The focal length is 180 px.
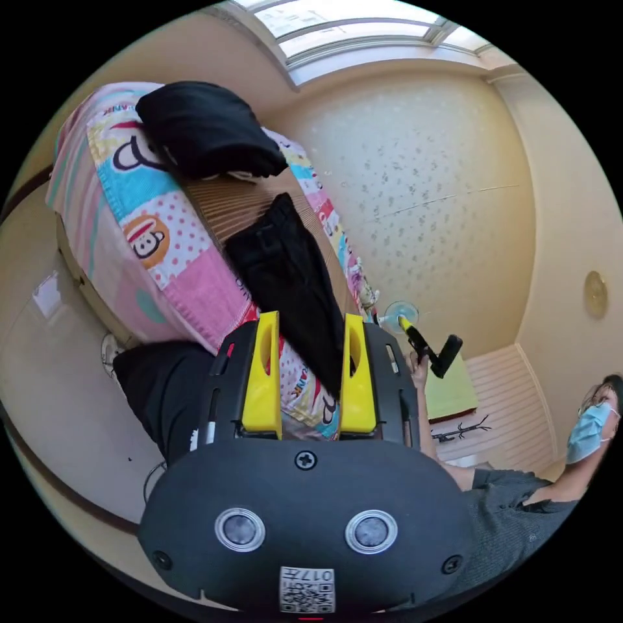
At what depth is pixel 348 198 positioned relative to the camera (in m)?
1.57

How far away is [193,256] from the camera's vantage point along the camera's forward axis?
0.24 meters

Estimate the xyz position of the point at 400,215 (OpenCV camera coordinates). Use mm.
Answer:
(890, -1047, 1581)

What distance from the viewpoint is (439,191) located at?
1.32 metres

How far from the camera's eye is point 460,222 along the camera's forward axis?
143.4 cm

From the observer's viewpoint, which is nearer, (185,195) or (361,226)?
(185,195)

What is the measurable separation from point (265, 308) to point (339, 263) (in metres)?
0.95

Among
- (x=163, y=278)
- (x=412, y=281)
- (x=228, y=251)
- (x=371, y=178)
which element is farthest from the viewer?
(x=412, y=281)

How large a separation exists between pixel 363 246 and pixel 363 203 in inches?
18.10

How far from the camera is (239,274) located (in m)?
0.32

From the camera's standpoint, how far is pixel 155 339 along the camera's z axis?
24.1 cm

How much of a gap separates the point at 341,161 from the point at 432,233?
47.34 inches

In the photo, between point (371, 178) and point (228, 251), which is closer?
point (228, 251)

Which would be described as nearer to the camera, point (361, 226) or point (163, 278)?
point (163, 278)

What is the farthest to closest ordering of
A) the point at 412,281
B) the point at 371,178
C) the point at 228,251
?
the point at 412,281, the point at 371,178, the point at 228,251

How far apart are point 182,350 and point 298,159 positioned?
4.992ft

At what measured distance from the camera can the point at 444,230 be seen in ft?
5.06

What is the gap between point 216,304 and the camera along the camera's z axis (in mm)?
273

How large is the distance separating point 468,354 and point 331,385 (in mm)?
3340

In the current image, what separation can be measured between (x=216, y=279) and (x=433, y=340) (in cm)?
301.2

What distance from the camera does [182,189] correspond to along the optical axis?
218 millimetres

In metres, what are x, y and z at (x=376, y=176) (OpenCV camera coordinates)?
(0.605, -1.359, 1.391)

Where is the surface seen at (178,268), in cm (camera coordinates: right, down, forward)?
(-19.8, -7.3, 21.8)
